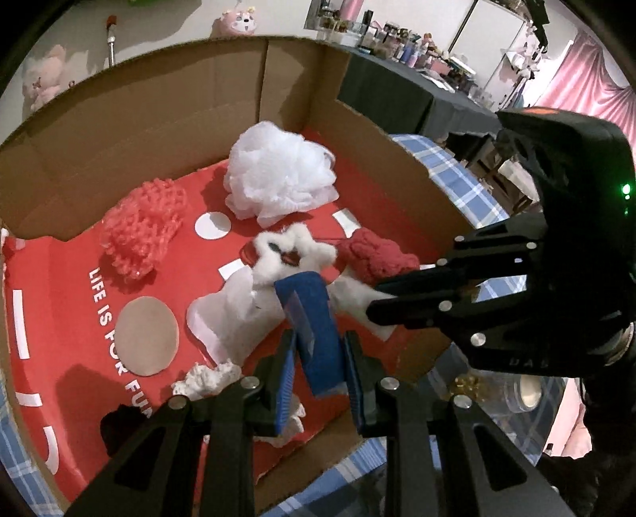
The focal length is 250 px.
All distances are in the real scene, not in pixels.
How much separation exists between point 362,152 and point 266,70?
0.128 m

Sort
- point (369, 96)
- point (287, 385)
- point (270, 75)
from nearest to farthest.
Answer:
point (287, 385), point (270, 75), point (369, 96)

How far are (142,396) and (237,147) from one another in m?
0.200

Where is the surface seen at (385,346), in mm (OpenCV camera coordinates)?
(52, 54, 179)

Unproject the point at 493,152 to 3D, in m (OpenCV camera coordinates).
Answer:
(1.621, -1.144, 1.617)

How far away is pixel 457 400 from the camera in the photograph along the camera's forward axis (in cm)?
6.5

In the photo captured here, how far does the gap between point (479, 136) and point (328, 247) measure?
5.326 ft

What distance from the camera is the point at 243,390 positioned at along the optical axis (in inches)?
2.90

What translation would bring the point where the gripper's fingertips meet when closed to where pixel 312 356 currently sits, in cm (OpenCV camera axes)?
(-0.3, 0.4, -1.8)

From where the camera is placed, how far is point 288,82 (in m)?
0.188

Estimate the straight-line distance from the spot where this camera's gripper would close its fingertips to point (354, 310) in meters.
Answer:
0.031

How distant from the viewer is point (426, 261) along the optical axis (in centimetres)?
21.5

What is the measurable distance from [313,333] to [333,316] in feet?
0.051

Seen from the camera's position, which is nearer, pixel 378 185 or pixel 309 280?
pixel 309 280

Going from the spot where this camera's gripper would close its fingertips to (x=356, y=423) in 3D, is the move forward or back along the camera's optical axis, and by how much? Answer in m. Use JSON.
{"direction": "back", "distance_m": 0.057}

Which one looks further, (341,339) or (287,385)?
(341,339)

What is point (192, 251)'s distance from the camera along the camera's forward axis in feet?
0.579

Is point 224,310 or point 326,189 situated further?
point 326,189

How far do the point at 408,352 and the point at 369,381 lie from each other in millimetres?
104

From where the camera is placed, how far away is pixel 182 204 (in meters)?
0.157

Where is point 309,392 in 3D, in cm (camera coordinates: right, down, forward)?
(-0.6, 7.7, 14.9)

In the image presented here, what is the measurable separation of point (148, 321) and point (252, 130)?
164mm

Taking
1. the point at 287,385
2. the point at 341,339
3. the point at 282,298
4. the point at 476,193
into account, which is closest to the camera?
the point at 287,385

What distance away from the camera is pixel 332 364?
0.111m

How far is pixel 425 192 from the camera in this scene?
0.190 meters

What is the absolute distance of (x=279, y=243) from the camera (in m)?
0.186

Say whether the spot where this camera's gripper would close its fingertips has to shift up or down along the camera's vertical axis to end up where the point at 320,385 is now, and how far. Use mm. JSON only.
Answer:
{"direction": "down", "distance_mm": 18}
